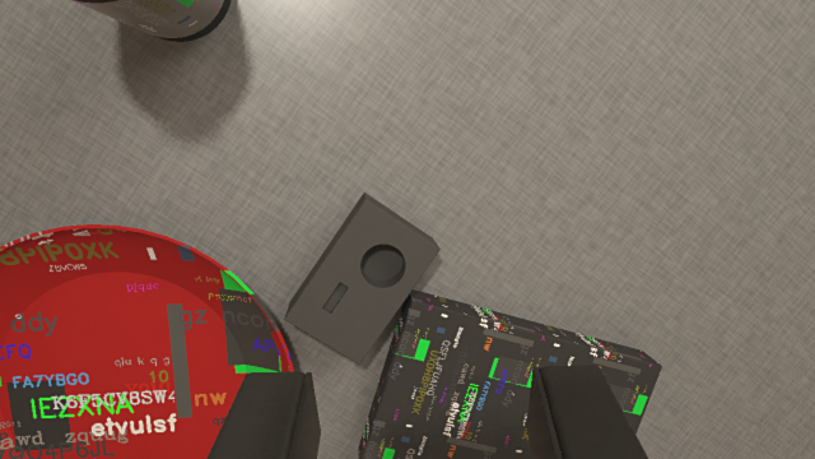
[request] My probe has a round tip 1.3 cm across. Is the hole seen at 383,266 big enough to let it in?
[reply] yes
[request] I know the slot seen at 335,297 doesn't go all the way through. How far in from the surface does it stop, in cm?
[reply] 0.4
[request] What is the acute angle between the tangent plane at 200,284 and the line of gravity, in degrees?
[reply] 60
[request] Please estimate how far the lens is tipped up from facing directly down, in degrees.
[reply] 12
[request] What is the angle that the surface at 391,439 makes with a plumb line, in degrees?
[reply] 90
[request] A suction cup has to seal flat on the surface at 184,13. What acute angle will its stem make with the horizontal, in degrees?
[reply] 0
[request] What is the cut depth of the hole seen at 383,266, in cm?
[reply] 1.5
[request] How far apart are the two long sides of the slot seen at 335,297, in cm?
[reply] 0.6
